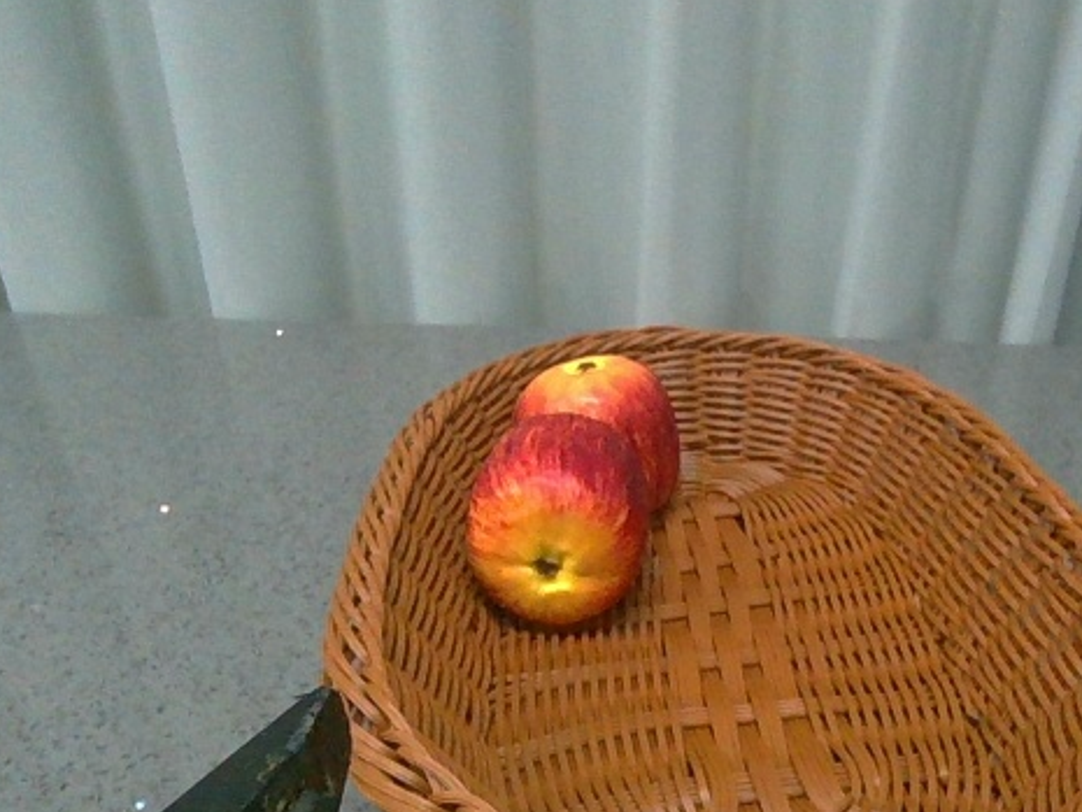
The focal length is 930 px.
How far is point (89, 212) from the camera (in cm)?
65.3
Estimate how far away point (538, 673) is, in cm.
31.9
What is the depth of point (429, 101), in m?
0.601
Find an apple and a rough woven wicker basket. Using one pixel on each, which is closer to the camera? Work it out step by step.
Apple: at (559, 499), depth ≈ 31.0 cm
Rough woven wicker basket: at (822, 773), depth ≈ 27.9 cm
Comparison: 27.9 < 31.0
Closer: rough woven wicker basket
